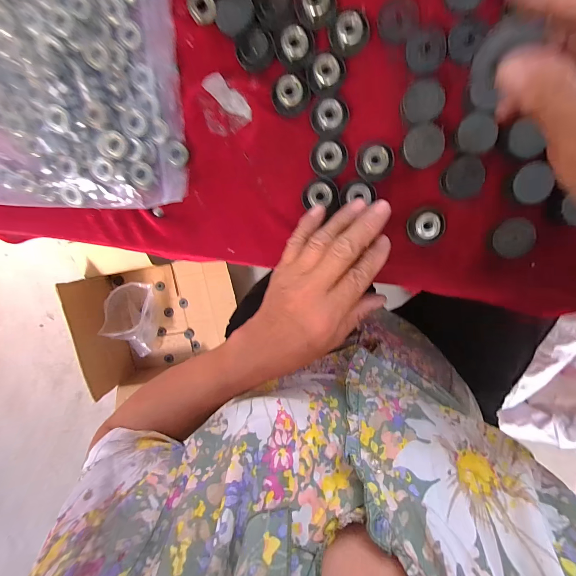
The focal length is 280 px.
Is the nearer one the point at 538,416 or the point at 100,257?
the point at 538,416

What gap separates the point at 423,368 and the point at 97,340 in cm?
93.9

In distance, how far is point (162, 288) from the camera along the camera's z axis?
980 millimetres

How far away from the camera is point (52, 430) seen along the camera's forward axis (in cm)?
118.2

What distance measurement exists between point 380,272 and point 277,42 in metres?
0.22

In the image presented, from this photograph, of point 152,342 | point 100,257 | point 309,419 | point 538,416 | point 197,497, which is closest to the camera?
point 197,497

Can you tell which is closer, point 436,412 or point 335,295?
point 335,295

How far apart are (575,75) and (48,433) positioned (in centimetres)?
170.0

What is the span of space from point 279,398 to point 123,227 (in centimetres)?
21.8

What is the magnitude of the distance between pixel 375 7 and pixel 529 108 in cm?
16.8

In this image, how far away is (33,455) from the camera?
1.21 meters

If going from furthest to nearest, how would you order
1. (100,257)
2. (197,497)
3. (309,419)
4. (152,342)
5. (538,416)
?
(152,342)
(100,257)
(538,416)
(309,419)
(197,497)

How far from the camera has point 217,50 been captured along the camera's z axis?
246 millimetres

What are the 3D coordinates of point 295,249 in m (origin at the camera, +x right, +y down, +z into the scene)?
(0.006, -0.032, 0.236)

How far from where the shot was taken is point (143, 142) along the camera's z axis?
0.25 meters

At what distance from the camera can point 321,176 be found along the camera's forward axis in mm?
257

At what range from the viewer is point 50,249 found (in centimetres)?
108.7

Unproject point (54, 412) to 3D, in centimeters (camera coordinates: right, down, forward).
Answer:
(-93.9, 50.0, 114.6)

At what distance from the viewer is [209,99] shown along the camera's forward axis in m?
0.26

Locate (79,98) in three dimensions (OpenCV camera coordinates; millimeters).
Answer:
(-177, -161, 243)

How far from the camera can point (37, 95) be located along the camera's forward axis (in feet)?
0.79

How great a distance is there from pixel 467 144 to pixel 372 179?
0.08 metres
